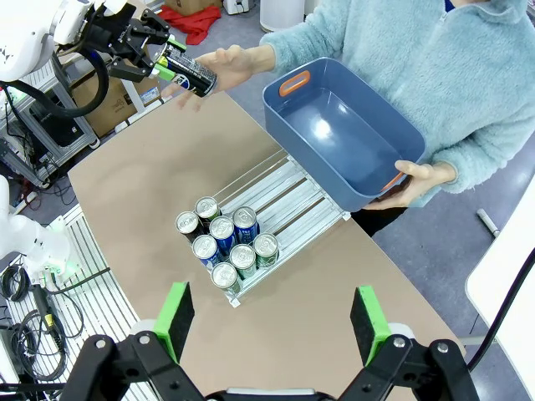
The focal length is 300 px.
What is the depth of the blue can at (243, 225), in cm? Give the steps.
Physical span ≈ 4.7 cm
Endpoints: (236, 227), (258, 222)
Span in pixels = √((258 − 236)² + (227 − 222)²) = 23 px
Depth = focal length × physical span ÷ span in pixels = 300 × 4.7 ÷ 23 = 61.3 cm
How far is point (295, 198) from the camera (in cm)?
79.5
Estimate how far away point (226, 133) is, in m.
0.891
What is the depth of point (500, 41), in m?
0.323
